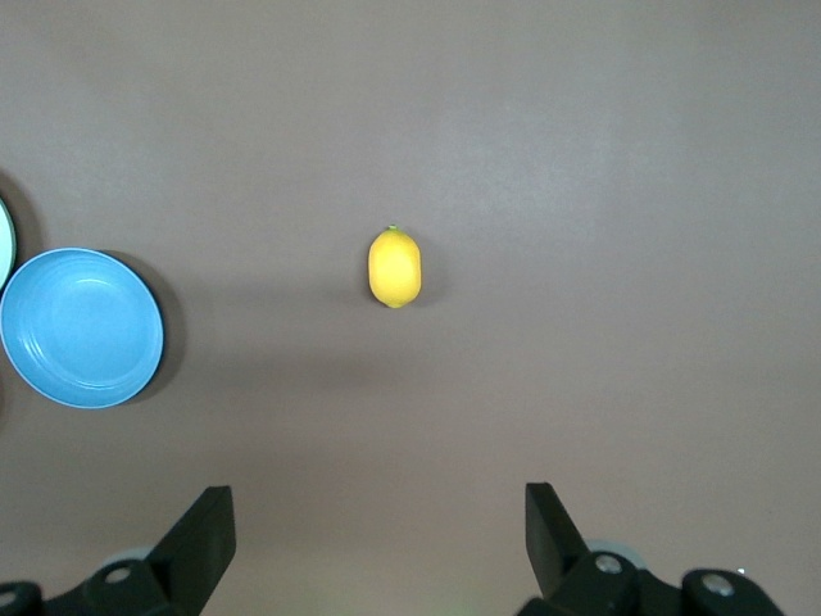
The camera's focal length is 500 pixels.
Please say distance from gripper finger tip until the yellow lemon located at (394, 259). Give it in centimeters.
Answer:
39.6 centimetres.
